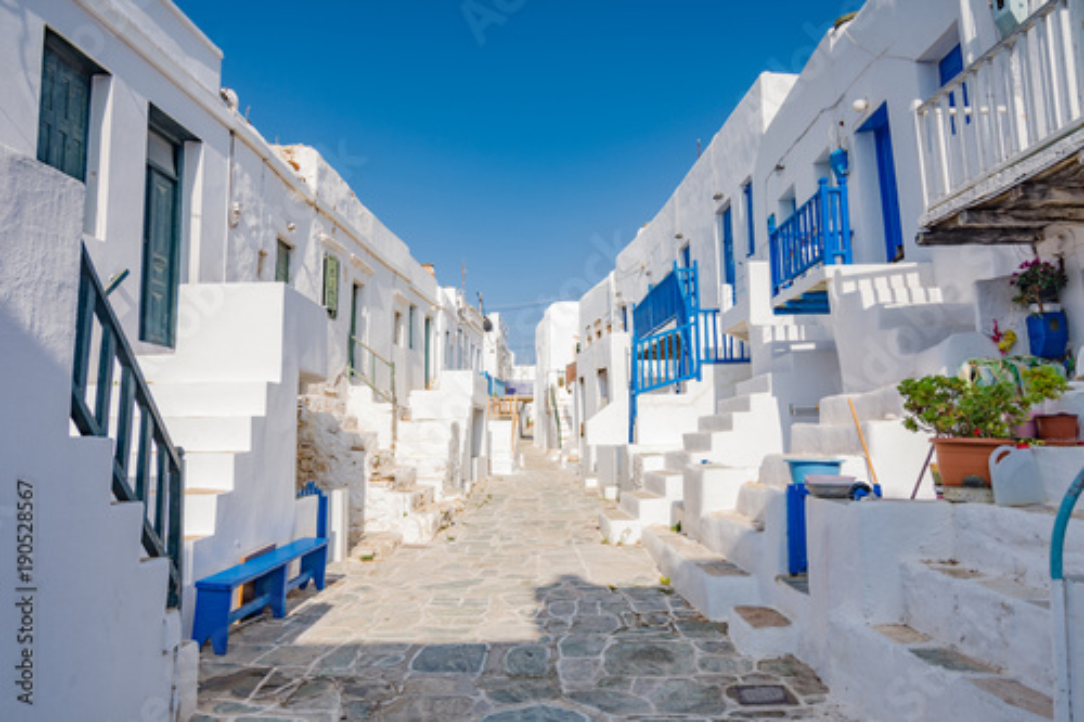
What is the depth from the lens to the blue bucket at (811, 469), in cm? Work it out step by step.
Opposite edges: (788, 471), (840, 471)
True span parallel to the image plane ≈ 36.7 cm
Span in pixels = 840 − 788 = 52 px
Focal length ≈ 650 px
Distance = focal length × true span ÷ span in pixels = 650 × 36.7 ÷ 52 = 458.8 cm
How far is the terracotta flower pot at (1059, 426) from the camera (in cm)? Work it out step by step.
Opposite edges: (1035, 428), (1079, 428)
True span parallel to the image plane ≈ 24.9 cm
Span in pixels = 1079 − 1035 = 44 px
Distance = focal length × true span ÷ span in pixels = 650 × 24.9 ÷ 44 = 367.8 cm
